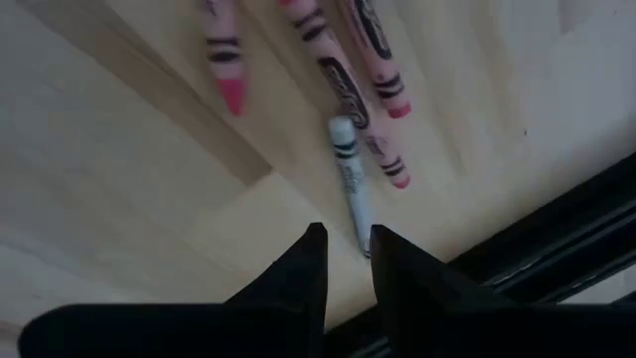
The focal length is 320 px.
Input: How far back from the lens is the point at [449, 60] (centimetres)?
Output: 11.3 centimetres
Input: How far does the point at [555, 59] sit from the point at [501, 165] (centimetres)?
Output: 4.7 centimetres
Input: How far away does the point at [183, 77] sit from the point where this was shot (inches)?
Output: 3.8 inches
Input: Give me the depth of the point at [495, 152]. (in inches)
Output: 5.6 inches
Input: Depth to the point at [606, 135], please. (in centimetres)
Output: 15.2 centimetres
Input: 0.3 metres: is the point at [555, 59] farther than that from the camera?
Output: no
